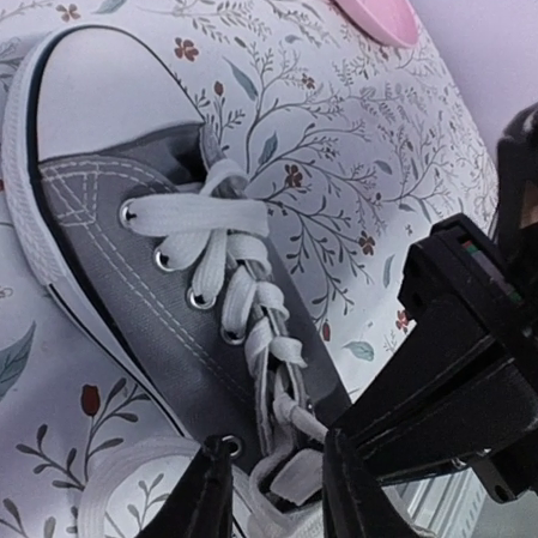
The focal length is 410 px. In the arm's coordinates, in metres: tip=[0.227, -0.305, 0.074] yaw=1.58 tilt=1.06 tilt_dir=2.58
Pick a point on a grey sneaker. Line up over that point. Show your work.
Grey sneaker: pixel (140, 233)
Going straight down, the gripper lands at: (153, 430)
Error right in the picture ≈ -0.033 m
Error up in the picture ≈ 0.056 m
Picture right, in the arm's axes = (cos(yaw), sin(yaw)) = (cos(1.58), sin(1.58)) = (-0.009, 1.000)
Picture up, in the arm's axes = (-sin(yaw), cos(yaw)) = (-1.000, -0.009)
Move = error right × picture right + error up × picture up = -0.033 × (-0.009, 1.000) + 0.056 × (-1.000, -0.009) = (-0.056, -0.034) m
Goal = tip + move = (0.227, -0.305) + (-0.056, -0.034) = (0.171, -0.339) m
Distance to move = √((-0.056)² + (-0.034)²) = 0.066 m
Lined up already (within 0.02 m)? 0.066 ≥ 0.02, so no
